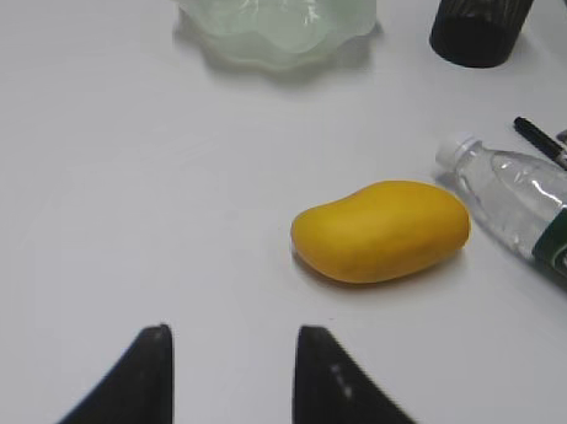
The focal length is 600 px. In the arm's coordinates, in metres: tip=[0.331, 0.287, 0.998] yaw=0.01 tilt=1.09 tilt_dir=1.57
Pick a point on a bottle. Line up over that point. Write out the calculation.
Bottle: at (536, 208)
Spot straight below the gripper: below the picture
Offset right in the picture ≈ 0.215 m
Offset up in the picture ≈ 0.219 m
Picture right, in the arm's axes = (cos(yaw), sin(yaw)) = (cos(0.01), sin(0.01)) = (1.000, 0.010)
Picture up, in the arm's axes = (-sin(yaw), cos(yaw)) = (-0.010, 1.000)
Move = offset right · picture right + offset up · picture up = 0.215 · (1.000, 0.010) + 0.219 · (-0.010, 1.000) = (0.213, 0.221) m
Goal = tip + move = (0.331, 0.287) + (0.213, 0.221) = (0.544, 0.508) m
Length of the move = √(0.213² + 0.221²) = 0.307 m
Lined up already (within 0.02 m)? 0.307 ≥ 0.02, so no
